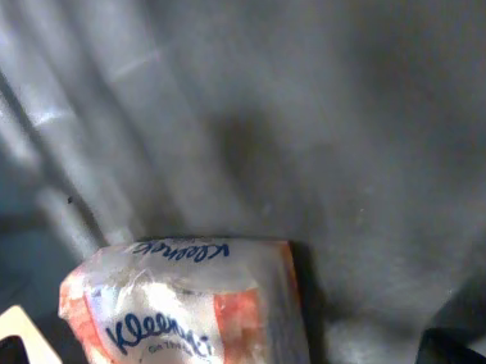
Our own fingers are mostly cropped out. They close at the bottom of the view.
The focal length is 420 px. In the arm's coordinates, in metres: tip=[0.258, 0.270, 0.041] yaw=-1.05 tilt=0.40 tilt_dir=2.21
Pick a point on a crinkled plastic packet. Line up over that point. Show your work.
Crinkled plastic packet: at (181, 305)
Where the gripper would land: (222, 358)
Offset right in the image ≈ -0.007 m
Offset up in the image ≈ 0.016 m
Image right, in the arm's axes = (cos(yaw), sin(yaw)) = (cos(-1.05), sin(-1.05)) = (0.498, -0.867)
Image up, in the arm's axes = (-sin(yaw), cos(yaw)) = (0.867, 0.498)
Move = offset right × image right + offset up × image up = -0.007 × (0.498, -0.867) + 0.016 × (0.867, 0.498) = (0.010, 0.014) m
Goal = tip + move = (0.258, 0.270) + (0.010, 0.014) = (0.268, 0.284) m
Distance to move = √(0.010² + 0.014²) = 0.017 m
Lined up before moving (within 0.02 m)? 0.017 < 0.02, so yes
